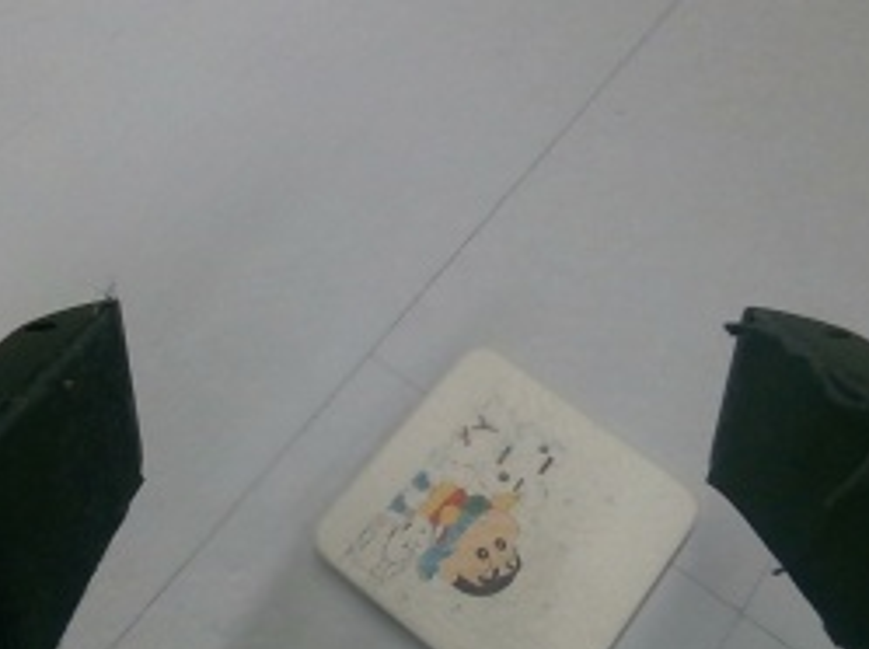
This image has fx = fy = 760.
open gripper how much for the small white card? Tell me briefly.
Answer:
About 5.6 centimeters, judging by the image.
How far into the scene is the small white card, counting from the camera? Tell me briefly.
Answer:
It's 14.7 centimeters away.
